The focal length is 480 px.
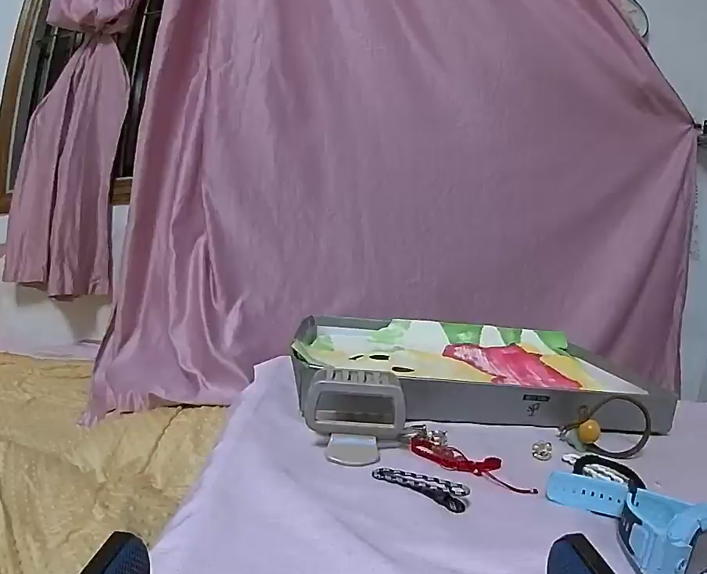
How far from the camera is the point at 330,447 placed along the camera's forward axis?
11.22 inches

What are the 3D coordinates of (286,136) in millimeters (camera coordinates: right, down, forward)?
(-164, -386, 1171)

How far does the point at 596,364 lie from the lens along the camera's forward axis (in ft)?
1.730

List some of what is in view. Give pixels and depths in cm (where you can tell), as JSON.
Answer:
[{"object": "red string bracelet", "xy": [454, 460]}, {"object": "blue watch", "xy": [673, 536], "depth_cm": 15.7}, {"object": "grey watch", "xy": [353, 415], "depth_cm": 29.9}, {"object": "dark braided bracelet", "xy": [423, 487]}, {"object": "amber bead", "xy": [590, 431], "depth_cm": 31.7}, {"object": "grey tray", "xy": [482, 407], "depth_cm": 34.6}]

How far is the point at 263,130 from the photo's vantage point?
3.785 ft

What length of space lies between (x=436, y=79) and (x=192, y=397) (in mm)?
999

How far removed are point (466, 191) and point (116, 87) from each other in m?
1.135

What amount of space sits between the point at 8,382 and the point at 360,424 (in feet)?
4.544

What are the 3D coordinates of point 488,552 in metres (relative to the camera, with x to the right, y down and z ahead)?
(0.065, 0.121, 0.194)

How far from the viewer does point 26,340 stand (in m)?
1.445

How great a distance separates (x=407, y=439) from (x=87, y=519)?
1.550ft

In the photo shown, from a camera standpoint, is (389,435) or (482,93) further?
(482,93)

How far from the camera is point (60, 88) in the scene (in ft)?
4.415

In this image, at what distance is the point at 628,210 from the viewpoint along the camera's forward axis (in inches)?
47.47

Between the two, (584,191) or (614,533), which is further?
(584,191)

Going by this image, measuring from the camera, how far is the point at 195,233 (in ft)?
3.692

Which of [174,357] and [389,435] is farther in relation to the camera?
[174,357]

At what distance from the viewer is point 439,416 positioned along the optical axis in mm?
347
